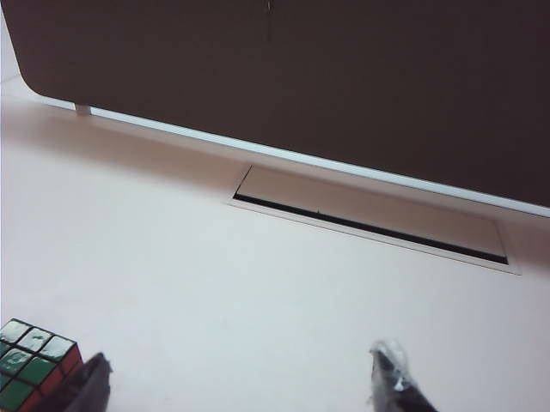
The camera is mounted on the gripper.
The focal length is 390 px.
vertical distance from gripper axis to the cube located at column 30, row 370 (tool frame)?
0.153 m down.
If the hand keeps moving straight where it points, how far until the fingertips are level with the cube located at column 30, row 370?
0.102 m.
Does the cube located at column 30, row 370 sit on the left-hand side of the gripper in this picture? Yes or no?
Yes.
